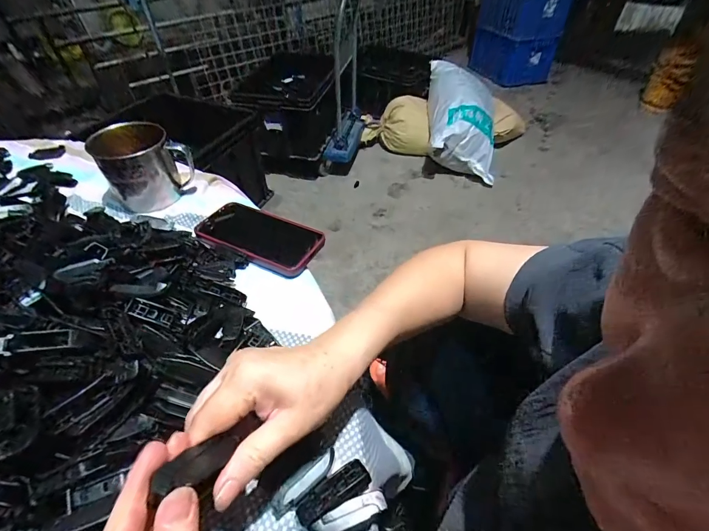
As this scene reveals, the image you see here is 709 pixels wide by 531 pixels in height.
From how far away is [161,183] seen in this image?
500 millimetres

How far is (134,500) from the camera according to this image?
168 mm

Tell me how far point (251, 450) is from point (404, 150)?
7.112 ft

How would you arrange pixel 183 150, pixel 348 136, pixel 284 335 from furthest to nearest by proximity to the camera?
pixel 348 136 > pixel 183 150 > pixel 284 335

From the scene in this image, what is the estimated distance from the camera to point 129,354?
0.283 metres

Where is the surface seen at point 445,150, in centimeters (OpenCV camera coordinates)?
(48.7, -61.7, 190.2)

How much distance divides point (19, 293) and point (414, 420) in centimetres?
44.6

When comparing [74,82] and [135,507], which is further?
[74,82]

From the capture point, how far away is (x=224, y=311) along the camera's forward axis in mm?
359

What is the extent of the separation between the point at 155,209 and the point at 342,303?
960 mm

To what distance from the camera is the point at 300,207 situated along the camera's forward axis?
2.008 meters

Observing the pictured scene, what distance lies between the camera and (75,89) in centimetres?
218.4

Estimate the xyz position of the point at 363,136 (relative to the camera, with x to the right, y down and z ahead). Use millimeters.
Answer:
(55, -806, 2217)

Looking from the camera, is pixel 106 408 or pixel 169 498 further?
pixel 106 408

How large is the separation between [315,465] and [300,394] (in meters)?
0.087

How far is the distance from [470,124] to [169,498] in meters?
1.992

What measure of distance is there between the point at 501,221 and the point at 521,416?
5.297ft

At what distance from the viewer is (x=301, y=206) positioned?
2.010 meters

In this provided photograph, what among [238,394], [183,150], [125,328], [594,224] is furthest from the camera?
[594,224]

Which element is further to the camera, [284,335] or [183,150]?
[183,150]

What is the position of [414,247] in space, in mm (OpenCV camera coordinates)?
(280, -84, 1661)

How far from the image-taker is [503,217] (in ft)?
5.779

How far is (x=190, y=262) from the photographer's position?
39.3 cm
